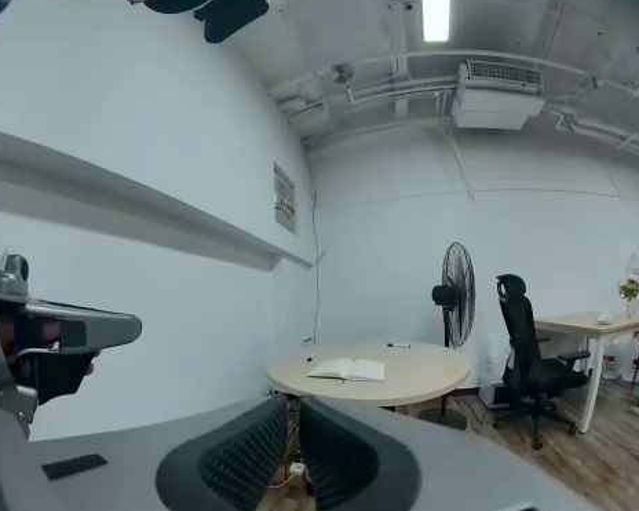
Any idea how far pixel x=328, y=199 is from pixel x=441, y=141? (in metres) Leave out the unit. 1.60
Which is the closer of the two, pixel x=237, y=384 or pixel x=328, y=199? pixel x=237, y=384
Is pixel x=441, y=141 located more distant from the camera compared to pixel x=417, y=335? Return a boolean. True
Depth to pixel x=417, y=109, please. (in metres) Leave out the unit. 2.37
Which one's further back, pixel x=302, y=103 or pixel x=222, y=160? pixel x=302, y=103
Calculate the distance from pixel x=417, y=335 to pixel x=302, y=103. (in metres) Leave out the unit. 2.73
